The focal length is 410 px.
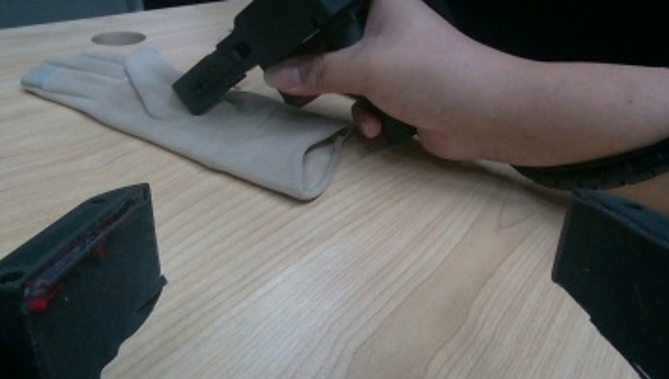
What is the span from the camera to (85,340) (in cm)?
6.3

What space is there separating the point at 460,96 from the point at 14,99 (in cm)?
29.3

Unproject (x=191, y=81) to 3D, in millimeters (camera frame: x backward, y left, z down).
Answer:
(-251, 90, -68)

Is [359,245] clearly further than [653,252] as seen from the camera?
Yes

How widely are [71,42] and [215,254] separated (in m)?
0.329

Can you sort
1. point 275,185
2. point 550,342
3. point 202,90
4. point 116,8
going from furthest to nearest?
1. point 116,8
2. point 202,90
3. point 275,185
4. point 550,342

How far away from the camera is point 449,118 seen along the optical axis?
0.214 meters

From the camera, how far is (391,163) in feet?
0.829

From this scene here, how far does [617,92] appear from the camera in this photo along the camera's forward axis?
0.188 meters

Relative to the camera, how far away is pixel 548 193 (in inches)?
9.58

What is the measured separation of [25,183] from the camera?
0.199 meters

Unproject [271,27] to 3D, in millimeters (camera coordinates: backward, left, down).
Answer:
(-202, 32, -82)

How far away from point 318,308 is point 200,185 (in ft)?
0.321

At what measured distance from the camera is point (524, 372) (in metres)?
0.146

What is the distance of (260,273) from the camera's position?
6.67 inches

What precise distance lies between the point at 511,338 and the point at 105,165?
21.6cm

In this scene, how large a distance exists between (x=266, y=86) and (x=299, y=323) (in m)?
0.224

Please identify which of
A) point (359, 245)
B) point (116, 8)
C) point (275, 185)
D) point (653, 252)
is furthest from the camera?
point (116, 8)

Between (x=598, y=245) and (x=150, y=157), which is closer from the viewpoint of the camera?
(x=598, y=245)

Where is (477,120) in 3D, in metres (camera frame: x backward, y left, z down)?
(-0.209, -0.073, -0.035)

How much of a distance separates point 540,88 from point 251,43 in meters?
0.145

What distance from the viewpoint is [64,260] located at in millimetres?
60

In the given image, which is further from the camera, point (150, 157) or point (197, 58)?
point (197, 58)
